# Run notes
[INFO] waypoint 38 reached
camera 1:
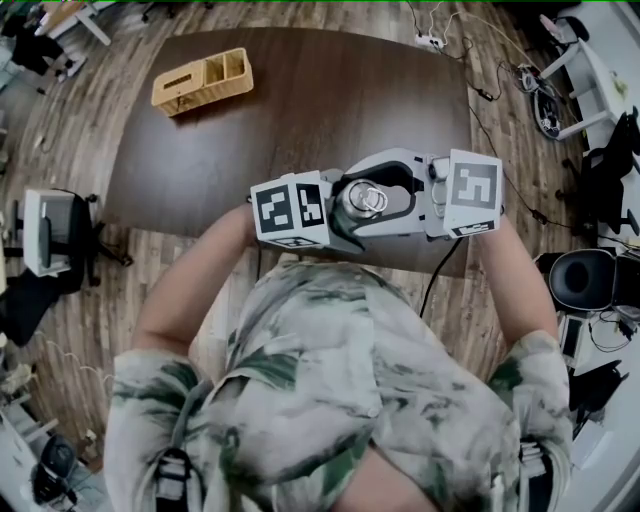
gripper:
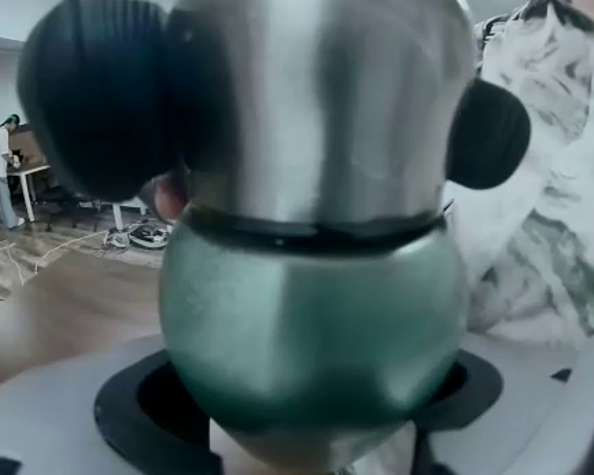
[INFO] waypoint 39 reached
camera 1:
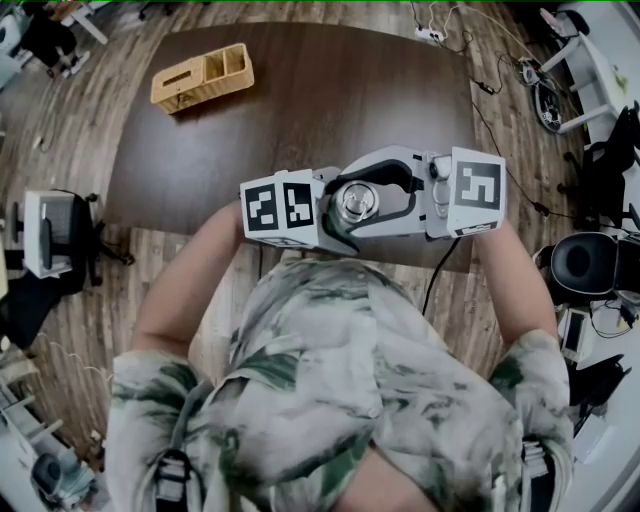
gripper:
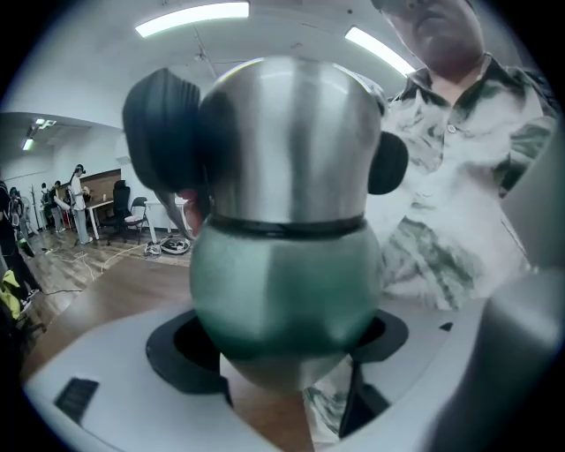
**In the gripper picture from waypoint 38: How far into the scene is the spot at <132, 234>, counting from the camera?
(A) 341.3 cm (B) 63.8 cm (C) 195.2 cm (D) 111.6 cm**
(C)

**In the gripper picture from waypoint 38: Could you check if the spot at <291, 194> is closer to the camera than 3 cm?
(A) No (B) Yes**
(A)

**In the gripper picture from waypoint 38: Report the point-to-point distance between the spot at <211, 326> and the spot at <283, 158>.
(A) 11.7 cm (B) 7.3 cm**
(B)

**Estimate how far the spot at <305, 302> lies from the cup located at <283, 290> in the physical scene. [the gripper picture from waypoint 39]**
1.5 cm

